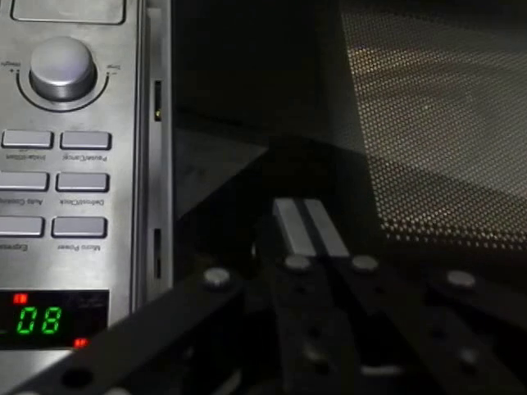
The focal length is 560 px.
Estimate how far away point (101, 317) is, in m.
0.228
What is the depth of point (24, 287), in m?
0.231
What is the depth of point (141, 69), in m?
0.286
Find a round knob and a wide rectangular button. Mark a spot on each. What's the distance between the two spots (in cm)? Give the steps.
Round knob: pixel (60, 61), depth ≈ 27.1 cm
Wide rectangular button: pixel (74, 182), depth ≈ 25.4 cm
Offset in the image plane ≈ 5.9 cm
Depth offset = 27.1 − 25.4 = 1.7 cm
Total distance = √(offset in the image plane² + depth offset²) = √(5.9² + 1.7²) = 6.1 cm
